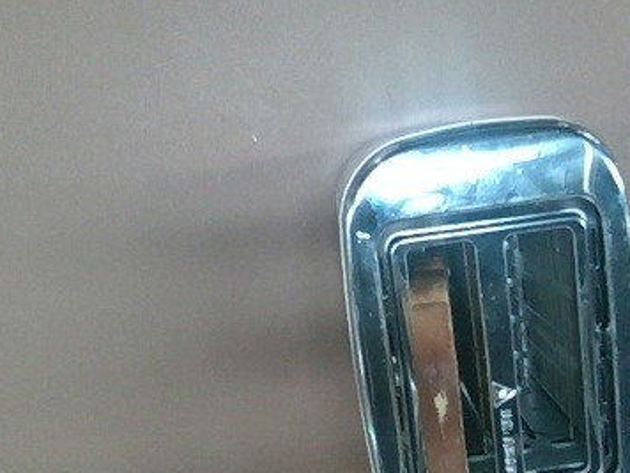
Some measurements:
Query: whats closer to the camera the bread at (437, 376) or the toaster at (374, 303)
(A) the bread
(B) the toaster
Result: A
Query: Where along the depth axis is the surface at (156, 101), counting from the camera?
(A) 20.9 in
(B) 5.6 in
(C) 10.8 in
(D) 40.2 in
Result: A
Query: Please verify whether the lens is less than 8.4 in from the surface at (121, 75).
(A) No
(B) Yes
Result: A
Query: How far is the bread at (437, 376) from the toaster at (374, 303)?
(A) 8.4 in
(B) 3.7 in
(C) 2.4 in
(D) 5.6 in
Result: C
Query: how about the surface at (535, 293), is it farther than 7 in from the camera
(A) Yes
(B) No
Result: A
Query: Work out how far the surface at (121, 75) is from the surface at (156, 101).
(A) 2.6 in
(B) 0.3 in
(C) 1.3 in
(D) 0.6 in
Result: C
